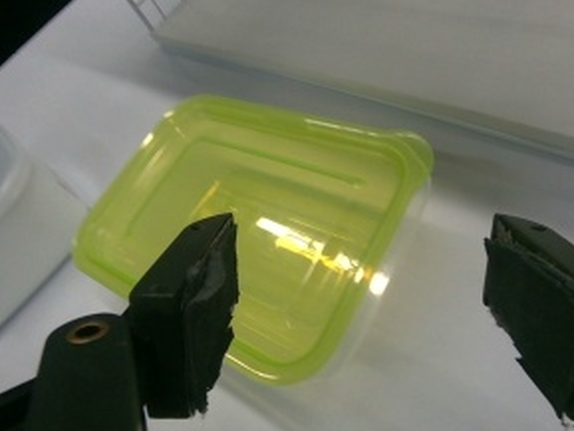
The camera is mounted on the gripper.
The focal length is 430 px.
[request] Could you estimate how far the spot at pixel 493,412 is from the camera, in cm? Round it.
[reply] approximately 16 cm
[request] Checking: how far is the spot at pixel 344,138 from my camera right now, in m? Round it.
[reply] approximately 0.19 m
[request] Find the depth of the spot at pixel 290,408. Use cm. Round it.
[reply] approximately 19 cm
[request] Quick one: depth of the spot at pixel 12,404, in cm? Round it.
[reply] approximately 7 cm
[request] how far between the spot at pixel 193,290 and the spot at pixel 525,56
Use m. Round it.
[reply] approximately 0.22 m
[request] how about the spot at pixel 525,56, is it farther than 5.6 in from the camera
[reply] yep
